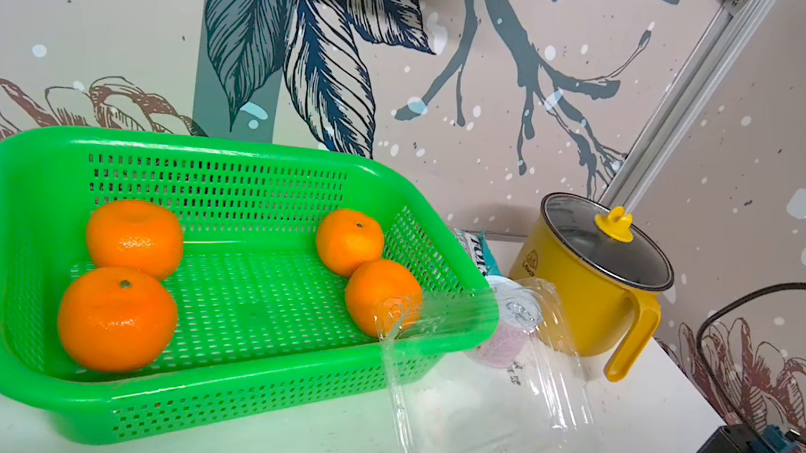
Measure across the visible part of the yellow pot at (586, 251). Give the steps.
Actual span ≈ 17.3 cm
Opposite edges: (540, 213), (652, 337)
Apparent span = √((652 - 540)² + (337 - 213)²) = 167 px
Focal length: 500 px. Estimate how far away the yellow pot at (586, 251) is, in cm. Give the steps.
Depth = focal length × actual span / apparent span = 500 × 17.3 / 167 = 51.8 cm
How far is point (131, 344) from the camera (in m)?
0.352
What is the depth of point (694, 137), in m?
0.746
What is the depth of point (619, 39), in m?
0.668
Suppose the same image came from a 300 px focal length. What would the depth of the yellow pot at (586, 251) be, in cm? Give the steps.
Depth = focal length × actual span / apparent span = 300 × 17.3 / 167 = 31.1 cm
